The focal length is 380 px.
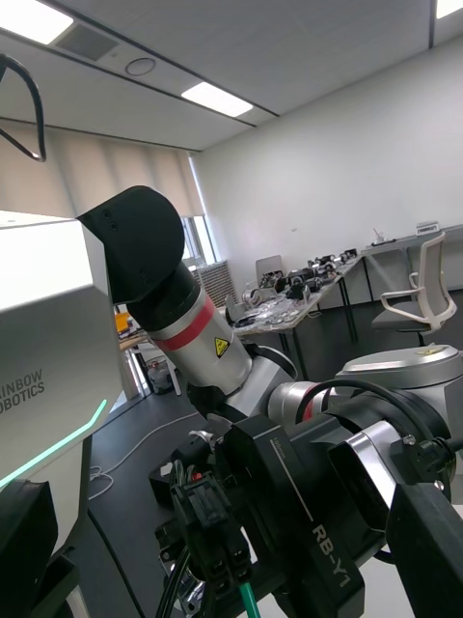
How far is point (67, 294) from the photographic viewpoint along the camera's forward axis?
248mm

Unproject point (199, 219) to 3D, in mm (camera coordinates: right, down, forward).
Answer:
(-393, -1314, 5520)

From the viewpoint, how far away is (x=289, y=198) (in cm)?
495.5

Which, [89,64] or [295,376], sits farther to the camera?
[89,64]

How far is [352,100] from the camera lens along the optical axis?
434.2 centimetres

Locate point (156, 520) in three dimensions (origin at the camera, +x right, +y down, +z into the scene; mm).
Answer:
(-368, 1116, 1992)

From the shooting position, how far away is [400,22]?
3.255m

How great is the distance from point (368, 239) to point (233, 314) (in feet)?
8.544

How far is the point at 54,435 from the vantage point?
26.1cm

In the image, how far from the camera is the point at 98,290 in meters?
0.270

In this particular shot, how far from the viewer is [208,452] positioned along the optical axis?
1973 mm

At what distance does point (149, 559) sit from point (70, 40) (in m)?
3.045

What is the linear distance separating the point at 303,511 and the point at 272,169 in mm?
5184

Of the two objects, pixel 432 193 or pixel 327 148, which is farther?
pixel 327 148

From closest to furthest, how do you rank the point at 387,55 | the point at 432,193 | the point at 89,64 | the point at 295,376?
the point at 295,376 < the point at 89,64 < the point at 387,55 < the point at 432,193

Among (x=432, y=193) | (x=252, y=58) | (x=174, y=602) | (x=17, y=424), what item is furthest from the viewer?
(x=432, y=193)

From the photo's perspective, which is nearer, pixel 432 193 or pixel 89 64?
pixel 89 64

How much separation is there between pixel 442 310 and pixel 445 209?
224.1 cm

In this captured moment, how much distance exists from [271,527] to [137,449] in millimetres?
2844

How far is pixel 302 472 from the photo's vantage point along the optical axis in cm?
21.5

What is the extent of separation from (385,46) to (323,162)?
4.279ft

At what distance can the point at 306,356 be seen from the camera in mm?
3654

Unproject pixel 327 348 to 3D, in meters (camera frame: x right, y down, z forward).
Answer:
(0.993, 0.373, 3.722)
